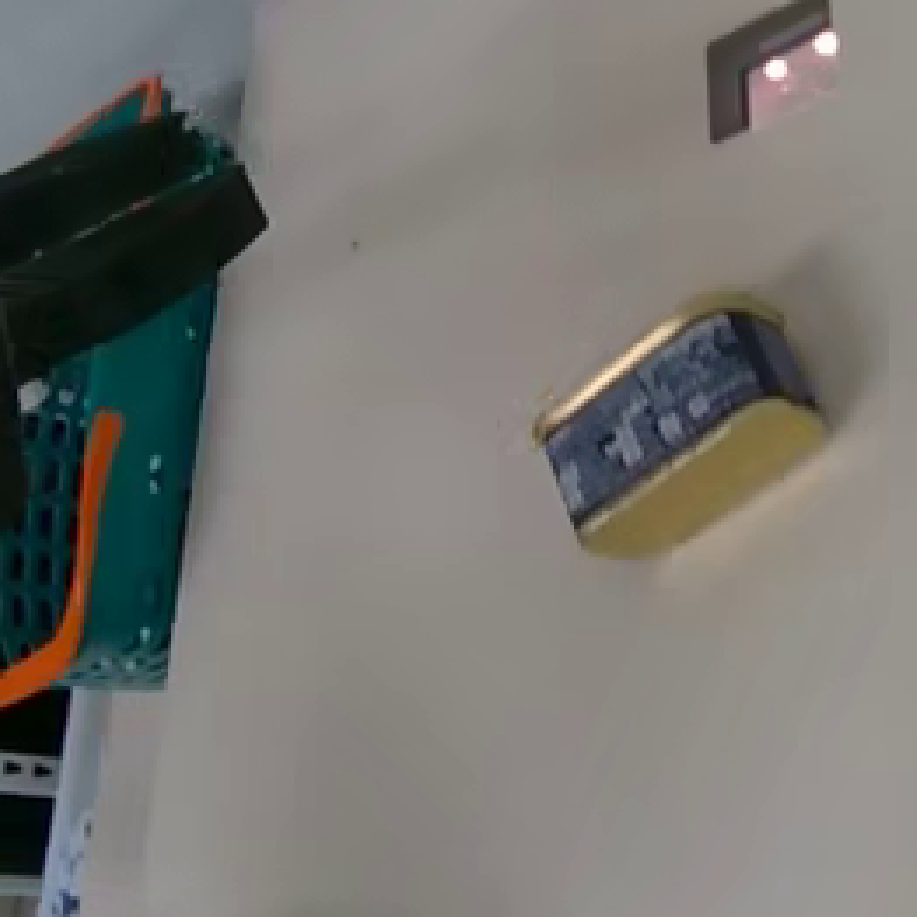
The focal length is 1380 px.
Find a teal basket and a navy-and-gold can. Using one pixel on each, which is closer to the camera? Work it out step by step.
Teal basket: pixel (145, 376), depth ≈ 76.7 cm
Navy-and-gold can: pixel (698, 414), depth ≈ 47.0 cm
Comparison: 47.0 < 76.7
Answer: navy-and-gold can
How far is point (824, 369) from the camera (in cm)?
50.3
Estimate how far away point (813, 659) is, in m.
0.47
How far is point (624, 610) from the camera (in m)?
0.53
